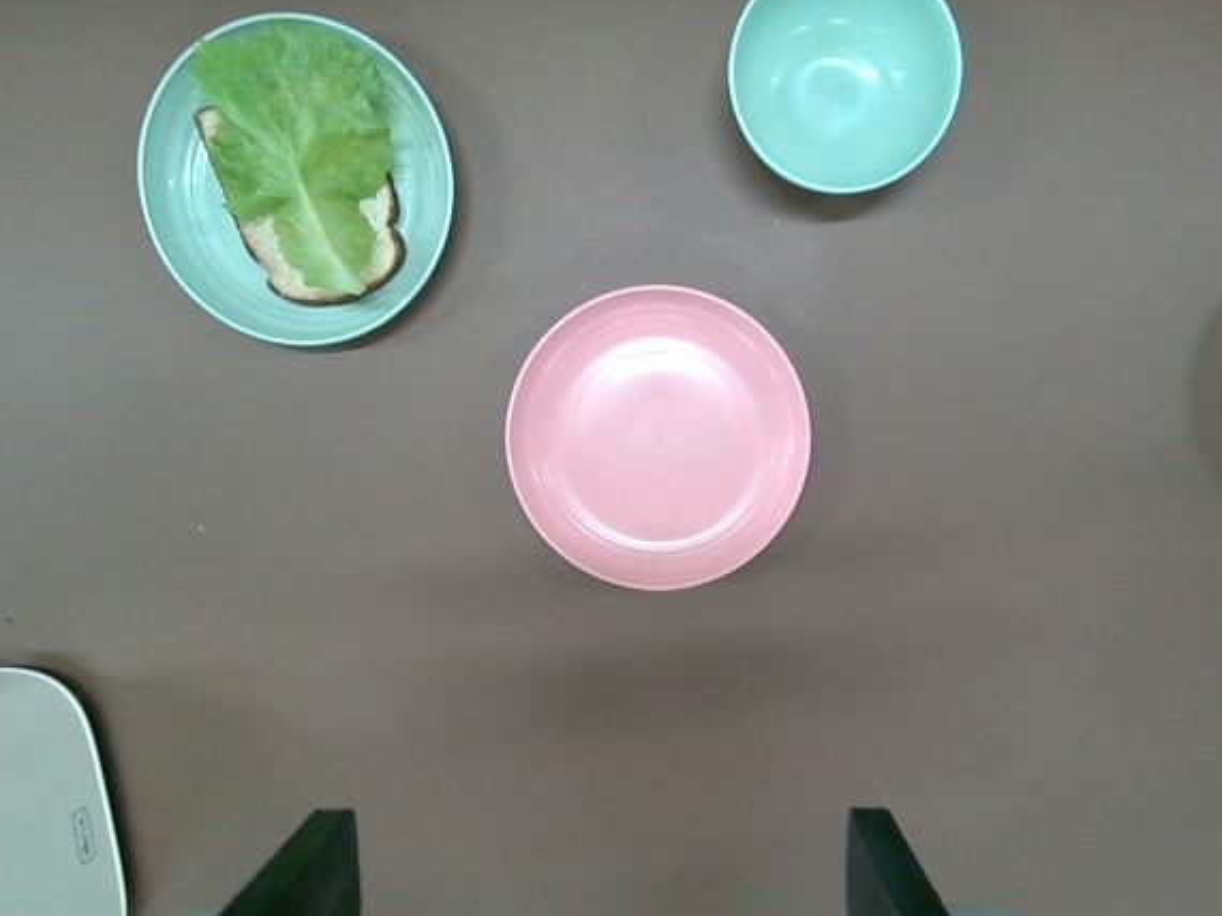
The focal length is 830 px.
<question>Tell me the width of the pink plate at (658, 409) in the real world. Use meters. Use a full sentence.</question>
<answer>Edge to edge, the pink plate at (658, 409) spans 0.196 m.</answer>
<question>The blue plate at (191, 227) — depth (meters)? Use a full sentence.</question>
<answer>The picture puts the blue plate at (191, 227) at a depth of 0.534 m.</answer>
